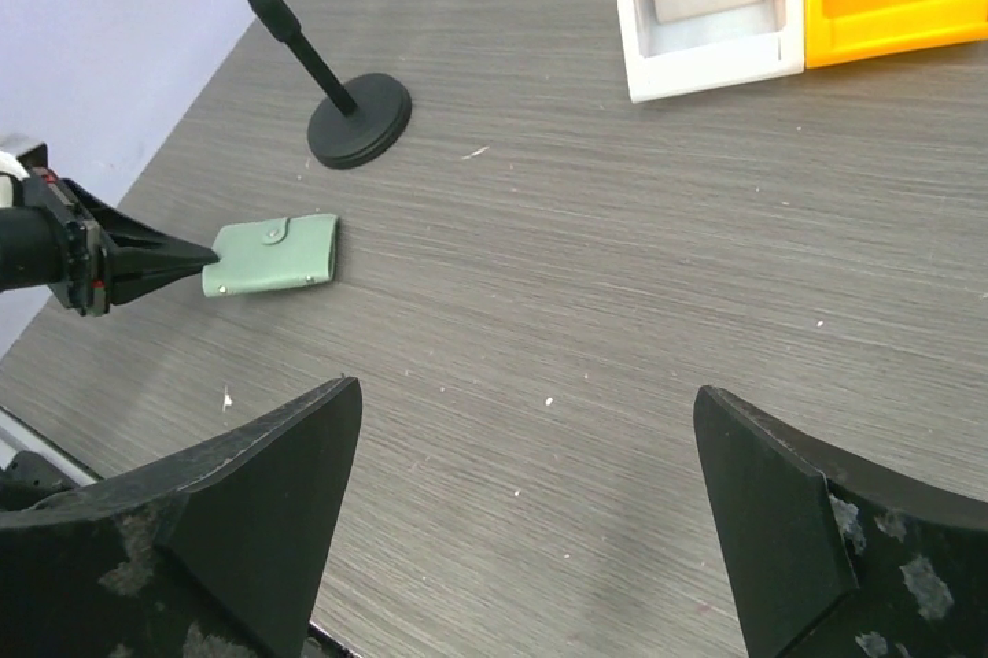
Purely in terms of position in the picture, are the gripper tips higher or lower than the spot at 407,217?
Lower
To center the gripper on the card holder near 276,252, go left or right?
Left
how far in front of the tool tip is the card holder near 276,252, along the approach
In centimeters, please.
~28.5 centimeters
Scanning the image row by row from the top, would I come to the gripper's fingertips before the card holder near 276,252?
No
